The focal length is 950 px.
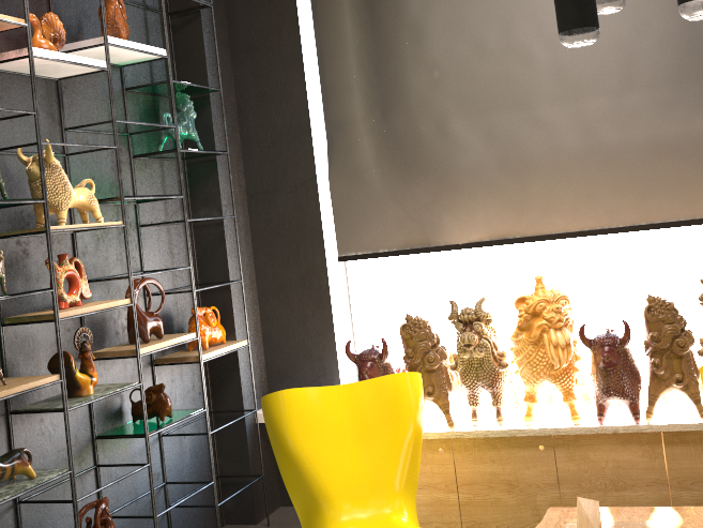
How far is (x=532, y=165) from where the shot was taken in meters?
4.71

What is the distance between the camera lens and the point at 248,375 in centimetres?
516

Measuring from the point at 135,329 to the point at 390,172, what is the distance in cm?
164

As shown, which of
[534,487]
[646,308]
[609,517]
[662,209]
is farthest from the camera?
[662,209]

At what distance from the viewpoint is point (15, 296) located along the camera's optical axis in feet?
11.1

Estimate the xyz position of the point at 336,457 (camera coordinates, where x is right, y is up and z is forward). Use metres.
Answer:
(-0.06, -0.74, 3.74)

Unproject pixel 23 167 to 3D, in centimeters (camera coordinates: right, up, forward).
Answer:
(-135, 40, 387)

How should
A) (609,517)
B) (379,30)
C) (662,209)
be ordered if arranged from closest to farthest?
(609,517)
(662,209)
(379,30)

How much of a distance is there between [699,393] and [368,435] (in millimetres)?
1377

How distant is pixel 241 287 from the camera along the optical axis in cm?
516

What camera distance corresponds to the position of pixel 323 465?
3.71 metres

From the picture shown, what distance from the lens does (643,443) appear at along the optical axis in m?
4.05

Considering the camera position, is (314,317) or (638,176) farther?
(314,317)

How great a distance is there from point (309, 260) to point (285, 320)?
1.20ft

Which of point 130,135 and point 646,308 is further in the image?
point 130,135

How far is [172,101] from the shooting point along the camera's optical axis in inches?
176

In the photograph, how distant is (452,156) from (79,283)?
1.97 m

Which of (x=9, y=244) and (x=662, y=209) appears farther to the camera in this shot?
(x=662, y=209)

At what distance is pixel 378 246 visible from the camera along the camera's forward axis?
5052 millimetres

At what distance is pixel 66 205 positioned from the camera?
375cm

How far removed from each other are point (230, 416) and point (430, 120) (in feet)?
6.16

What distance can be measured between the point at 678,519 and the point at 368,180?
2.31 meters

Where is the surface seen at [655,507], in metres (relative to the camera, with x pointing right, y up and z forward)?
(1.15, -0.91, 3.67)
